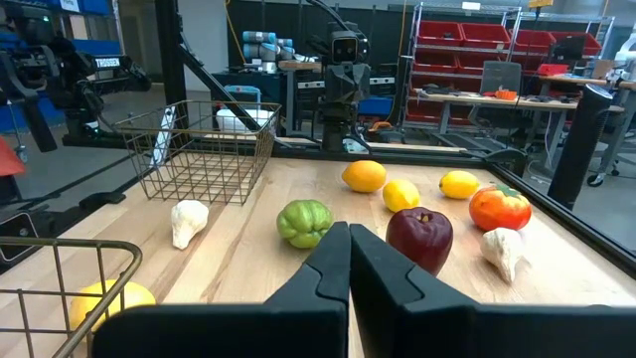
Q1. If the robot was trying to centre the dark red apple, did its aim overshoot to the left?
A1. Yes

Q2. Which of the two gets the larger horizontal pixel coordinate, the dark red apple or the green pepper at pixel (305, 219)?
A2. The dark red apple

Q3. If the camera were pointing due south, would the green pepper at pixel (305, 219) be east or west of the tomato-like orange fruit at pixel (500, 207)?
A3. East

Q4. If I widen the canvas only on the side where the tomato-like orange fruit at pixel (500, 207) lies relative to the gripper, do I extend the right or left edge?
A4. Right

